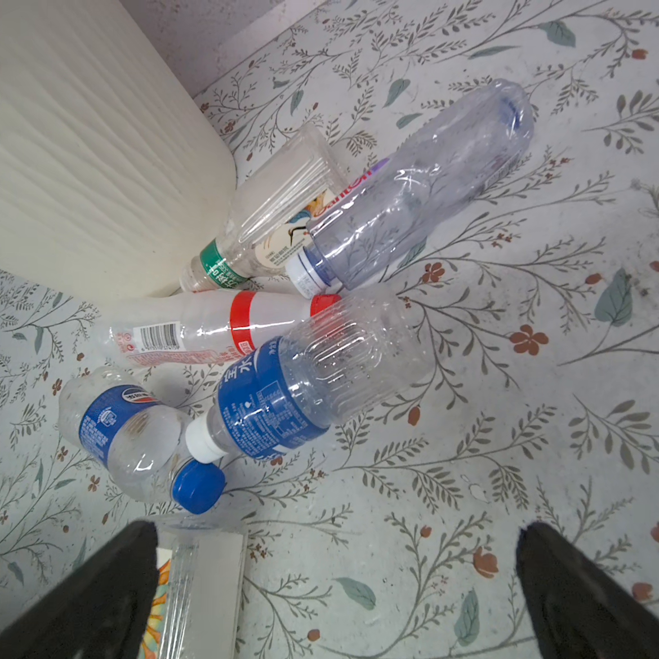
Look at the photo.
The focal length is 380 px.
Q: If this photo were turned upside down, would the red label at <241, 303> show up to the right or left of the blue-capped bottle at <128, 430>?
A: Left.
Q: Between the blue-capped bottle at <128, 430> and the red label at <241, 303>, which would min() with key set to pixel x return, the red label at <241, 303> or the blue-capped bottle at <128, 430>?
A: The blue-capped bottle.
Q: Would turning the camera right swing it away from or toward the white label at <155, 339>?
A: Away from.
Q: Is there more horizontal room between the blue cap at <200, 480> and the left edge of the photo than between it and the right edge?
A: No.
